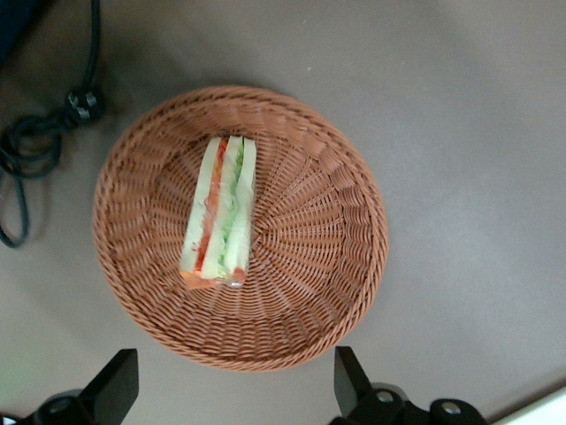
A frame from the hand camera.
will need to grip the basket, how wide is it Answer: roughly 28.8 centimetres
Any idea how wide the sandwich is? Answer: roughly 5.2 centimetres
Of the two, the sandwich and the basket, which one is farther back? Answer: the basket
